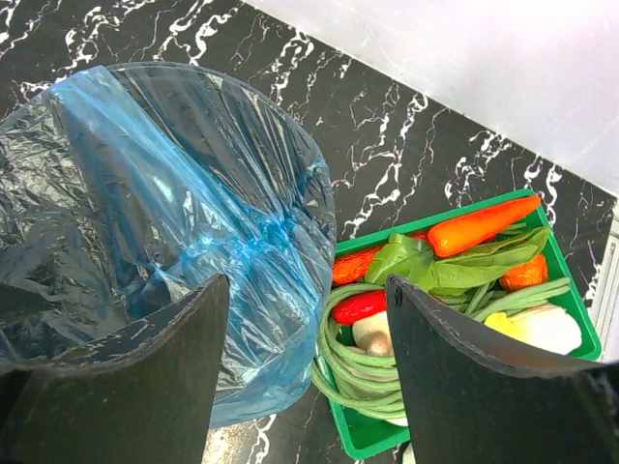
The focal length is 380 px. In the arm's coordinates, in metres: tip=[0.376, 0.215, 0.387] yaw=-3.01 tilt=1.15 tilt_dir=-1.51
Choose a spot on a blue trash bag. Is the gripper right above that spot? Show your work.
Blue trash bag: pixel (153, 178)
Going straight down, the gripper lands at: (290, 307)
Offset right in the image ≈ -0.089 m
Offset up in the image ≈ 0.080 m
Image right, in the arm's axes = (cos(yaw), sin(yaw)) = (cos(-3.01), sin(-3.01)) = (-0.991, -0.131)
Image up, in the arm's axes = (-sin(yaw), cos(yaw)) = (0.131, -0.991)
Move = offset right * image right + offset up * image up = -0.089 * (-0.991, -0.131) + 0.080 * (0.131, -0.991) = (0.099, -0.068) m
Target = tip + move = (0.376, 0.215) + (0.099, -0.068) = (0.475, 0.147) m
Length of the move = sqrt(0.099^2 + (-0.068)^2) = 0.120 m
Lined up (within 0.02 m)? 0.120 >= 0.02, so no
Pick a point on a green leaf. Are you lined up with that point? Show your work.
Green leaf: pixel (404, 256)
Going straight down, the gripper lands at: (290, 307)
Offset right in the image ≈ 0.163 m
Offset up in the image ≈ 0.084 m
Image right, in the arm's axes = (cos(yaw), sin(yaw)) = (cos(-3.01), sin(-3.01)) = (-0.991, -0.131)
Image up, in the arm's axes = (-sin(yaw), cos(yaw)) = (0.131, -0.991)
Move = offset right * image right + offset up * image up = 0.163 * (-0.991, -0.131) + 0.084 * (0.131, -0.991) = (-0.151, -0.105) m
Target = tip + move = (0.376, 0.215) + (-0.151, -0.105) = (0.225, 0.110) m
Length of the move = sqrt((-0.151)^2 + (-0.105)^2) = 0.184 m
Lined up (within 0.02 m)? 0.184 >= 0.02, so no
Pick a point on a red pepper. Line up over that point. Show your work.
Red pepper: pixel (360, 306)
Going straight down, the gripper lands at: (290, 307)
Offset right in the image ≈ 0.102 m
Offset up in the image ≈ 0.020 m
Image right, in the arm's axes = (cos(yaw), sin(yaw)) = (cos(-3.01), sin(-3.01)) = (-0.991, -0.131)
Image up, in the arm's axes = (-sin(yaw), cos(yaw)) = (0.131, -0.991)
Move = offset right * image right + offset up * image up = 0.102 * (-0.991, -0.131) + 0.020 * (0.131, -0.991) = (-0.098, -0.033) m
Target = tip + move = (0.376, 0.215) + (-0.098, -0.033) = (0.278, 0.182) m
Length of the move = sqrt((-0.098)^2 + (-0.033)^2) = 0.103 m
Lined up before moving (within 0.02 m)? 0.103 >= 0.02, so no
